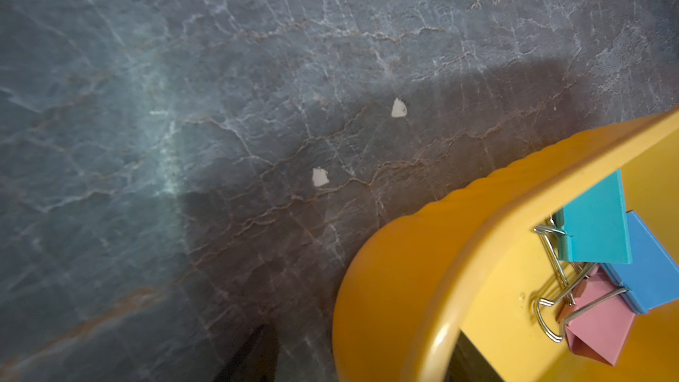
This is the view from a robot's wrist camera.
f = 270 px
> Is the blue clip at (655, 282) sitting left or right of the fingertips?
right
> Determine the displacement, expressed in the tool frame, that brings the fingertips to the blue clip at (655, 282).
Right 190 mm, then down 43 mm, then forward 64 mm.
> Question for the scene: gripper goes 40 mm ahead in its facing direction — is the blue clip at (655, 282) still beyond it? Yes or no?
Yes.
